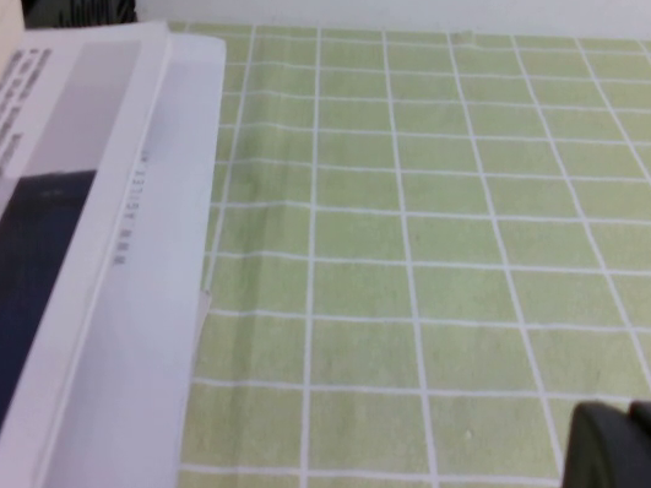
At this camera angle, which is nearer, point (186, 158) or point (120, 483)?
point (120, 483)

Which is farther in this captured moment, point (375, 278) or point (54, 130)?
point (375, 278)

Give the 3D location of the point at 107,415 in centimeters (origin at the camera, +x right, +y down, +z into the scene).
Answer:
(-4.4, 3.5, 15.1)

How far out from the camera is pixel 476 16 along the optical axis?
49.5 cm

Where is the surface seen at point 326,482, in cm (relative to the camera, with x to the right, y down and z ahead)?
(0.0, 8.1, 25.0)

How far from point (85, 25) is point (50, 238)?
25.5 cm

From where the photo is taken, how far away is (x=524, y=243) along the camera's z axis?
13.49 inches

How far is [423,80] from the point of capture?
1.468 ft

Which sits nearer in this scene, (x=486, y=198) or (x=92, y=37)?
(x=92, y=37)

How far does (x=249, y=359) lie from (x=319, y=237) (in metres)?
0.077

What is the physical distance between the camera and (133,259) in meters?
0.184

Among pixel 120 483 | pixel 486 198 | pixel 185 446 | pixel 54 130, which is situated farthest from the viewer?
pixel 486 198

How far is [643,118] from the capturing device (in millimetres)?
426

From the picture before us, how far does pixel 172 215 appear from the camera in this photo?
0.197 metres

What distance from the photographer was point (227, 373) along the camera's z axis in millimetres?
281

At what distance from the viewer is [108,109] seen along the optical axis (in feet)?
0.649

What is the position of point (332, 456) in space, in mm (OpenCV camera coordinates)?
(3, 74, 257)

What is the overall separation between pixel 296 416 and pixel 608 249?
6.70 inches

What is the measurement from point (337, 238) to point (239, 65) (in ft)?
0.545

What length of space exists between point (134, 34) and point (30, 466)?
0.488 feet

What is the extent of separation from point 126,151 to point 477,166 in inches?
9.46

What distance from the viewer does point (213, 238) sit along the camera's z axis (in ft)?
1.105

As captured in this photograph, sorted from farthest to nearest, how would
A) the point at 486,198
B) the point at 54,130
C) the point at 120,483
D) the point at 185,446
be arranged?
the point at 486,198, the point at 185,446, the point at 54,130, the point at 120,483
